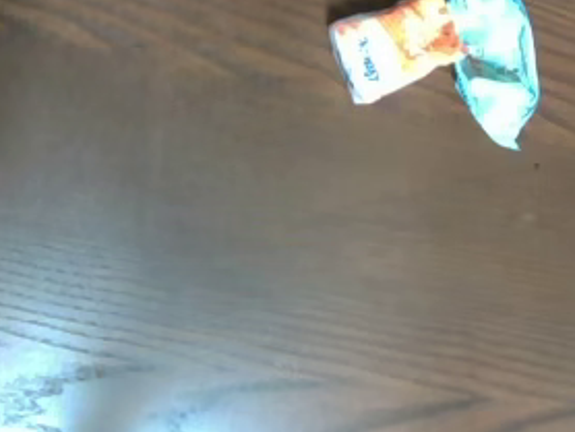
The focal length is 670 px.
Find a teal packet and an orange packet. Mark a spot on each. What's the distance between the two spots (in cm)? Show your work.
Teal packet: pixel (497, 69), depth ≈ 41.3 cm
Orange packet: pixel (396, 42), depth ≈ 39.8 cm
Gap in the image plane ≈ 6.6 cm
Depth gap = 41.3 - 39.8 = 1.5 cm
Straight-line distance = √(gap in the image plane² + depth gap²) = √(6.6² + 1.5²) = 6.8 cm
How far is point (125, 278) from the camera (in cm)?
40.4
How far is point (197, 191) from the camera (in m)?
0.412
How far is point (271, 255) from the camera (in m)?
0.423
